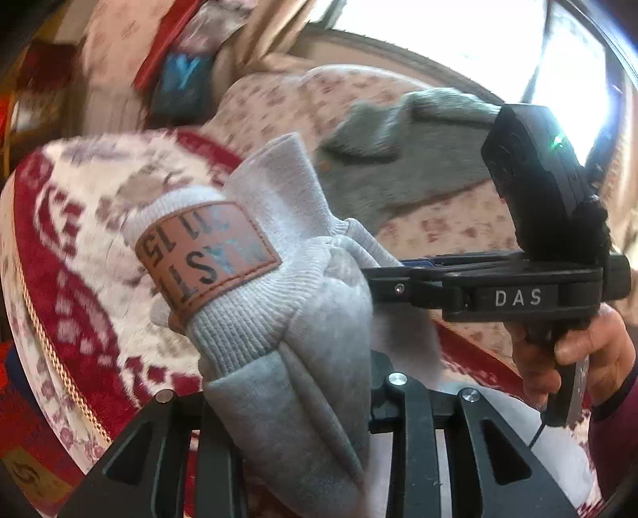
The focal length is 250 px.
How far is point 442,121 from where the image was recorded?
43.8cm

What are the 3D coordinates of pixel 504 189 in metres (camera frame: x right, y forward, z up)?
(0.109, 0.107, 0.046)

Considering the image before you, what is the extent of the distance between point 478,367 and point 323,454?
0.529 meters

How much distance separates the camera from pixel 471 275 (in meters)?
0.078

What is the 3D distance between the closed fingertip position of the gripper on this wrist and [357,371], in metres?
0.063

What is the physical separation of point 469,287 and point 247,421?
0.281 feet

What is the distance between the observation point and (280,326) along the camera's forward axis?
64mm

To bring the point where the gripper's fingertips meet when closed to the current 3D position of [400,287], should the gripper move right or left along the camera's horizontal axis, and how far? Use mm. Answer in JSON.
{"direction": "right", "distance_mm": 38}

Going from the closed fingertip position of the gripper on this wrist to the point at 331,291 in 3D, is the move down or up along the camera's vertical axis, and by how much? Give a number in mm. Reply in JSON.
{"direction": "up", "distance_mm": 28}

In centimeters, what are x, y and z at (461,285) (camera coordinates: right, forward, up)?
(5.3, 7.9, -0.6)

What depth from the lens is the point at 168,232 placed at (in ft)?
0.197

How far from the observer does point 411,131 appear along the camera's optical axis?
1.514 ft

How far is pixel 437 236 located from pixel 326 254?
0.483 m

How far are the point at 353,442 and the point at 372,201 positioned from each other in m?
0.445

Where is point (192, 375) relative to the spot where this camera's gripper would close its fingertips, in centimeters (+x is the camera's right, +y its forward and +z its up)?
(-12.3, 7.2, -7.1)

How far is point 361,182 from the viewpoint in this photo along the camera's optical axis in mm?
475

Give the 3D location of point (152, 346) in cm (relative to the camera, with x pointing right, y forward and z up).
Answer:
(-17.6, 21.0, -8.4)

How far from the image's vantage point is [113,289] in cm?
21.4

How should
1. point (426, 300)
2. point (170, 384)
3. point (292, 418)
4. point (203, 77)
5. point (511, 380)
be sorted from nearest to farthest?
point (292, 418) → point (426, 300) → point (170, 384) → point (511, 380) → point (203, 77)

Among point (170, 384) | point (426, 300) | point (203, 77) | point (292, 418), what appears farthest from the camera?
point (203, 77)

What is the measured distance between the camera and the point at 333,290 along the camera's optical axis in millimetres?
72

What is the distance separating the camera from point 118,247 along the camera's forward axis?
22.5 cm

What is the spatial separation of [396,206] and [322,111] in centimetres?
31.1

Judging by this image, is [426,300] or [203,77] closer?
[426,300]

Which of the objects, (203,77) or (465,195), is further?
(203,77)

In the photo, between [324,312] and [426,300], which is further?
[426,300]

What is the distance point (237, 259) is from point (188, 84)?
2.706 feet
